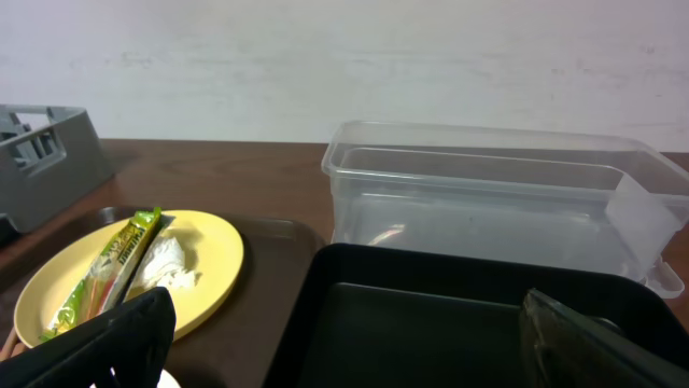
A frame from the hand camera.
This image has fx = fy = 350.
How far left or right should I steer the arm to line up with the yellow plate at x=209, y=238? [millimeters] Tell me briefly.
=> It comes to 142 millimetres to the left.
Is the long green-and-orange snack wrapper at x=99, y=291 leftward or rightward of the gripper? Tell me briefly.
=> From what I can see, left.
Please report the distance between the lens and the long green-and-orange snack wrapper at x=99, y=291. [millimeters] Tell me briefly.
=> Approximately 282 millimetres.
